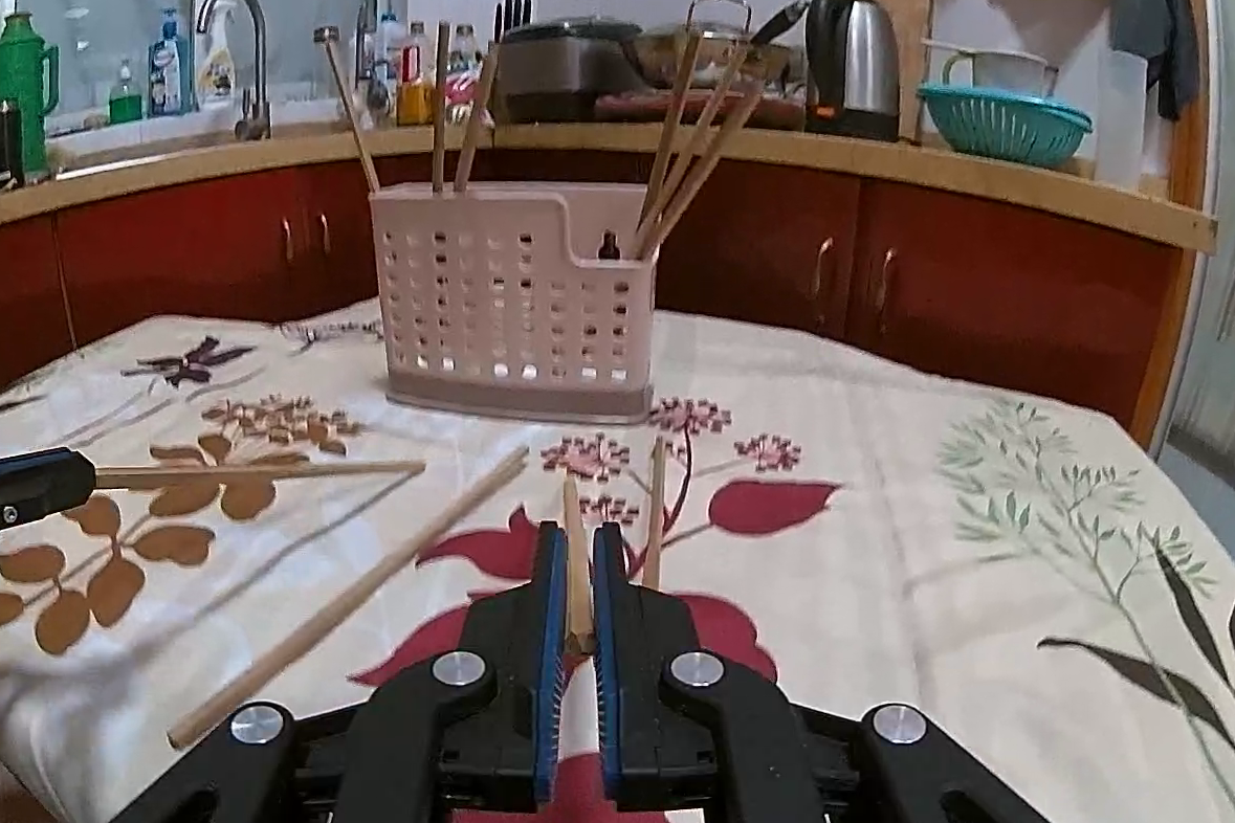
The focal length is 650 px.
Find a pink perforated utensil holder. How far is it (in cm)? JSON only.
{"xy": [506, 315], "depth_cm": 39.8}
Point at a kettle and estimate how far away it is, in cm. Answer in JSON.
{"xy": [850, 31], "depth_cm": 75.3}
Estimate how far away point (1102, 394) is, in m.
0.518
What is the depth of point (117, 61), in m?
1.152
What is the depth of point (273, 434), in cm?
39.6
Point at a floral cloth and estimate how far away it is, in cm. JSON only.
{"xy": [879, 532], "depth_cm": 29.9}
